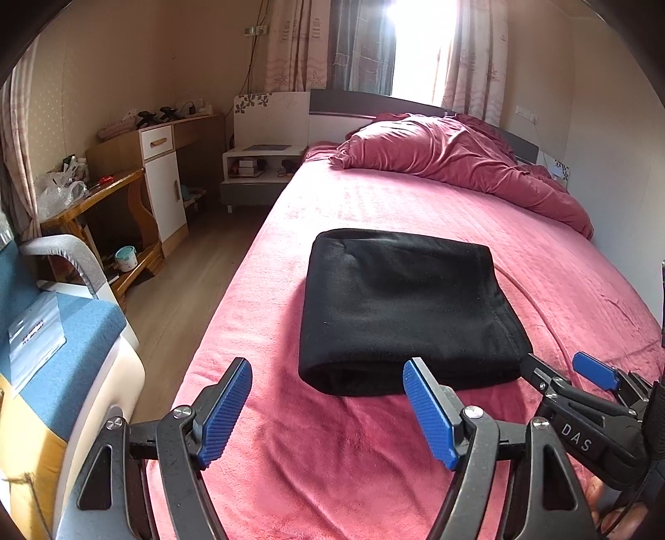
Compare the point at x=312, y=173 with the white nightstand: which one is closer to the camera?
The point at x=312, y=173
Where in the image can you see a crumpled dark pink duvet?
x=448, y=158
Give the pixel coordinates of a wooden floor.
x=179, y=291
how far is it the point at x=326, y=457 to the point at x=487, y=347
(Unit: cm)
19.9 cm
